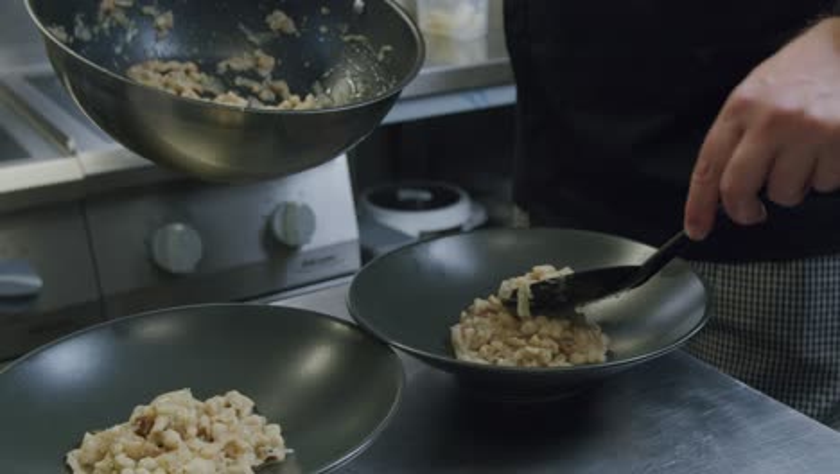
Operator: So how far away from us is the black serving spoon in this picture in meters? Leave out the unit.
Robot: 1.17
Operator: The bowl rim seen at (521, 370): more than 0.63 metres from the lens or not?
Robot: yes
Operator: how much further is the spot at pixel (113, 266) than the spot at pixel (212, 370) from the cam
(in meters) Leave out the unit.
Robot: 0.36
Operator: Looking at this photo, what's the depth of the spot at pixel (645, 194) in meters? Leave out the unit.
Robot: 1.38
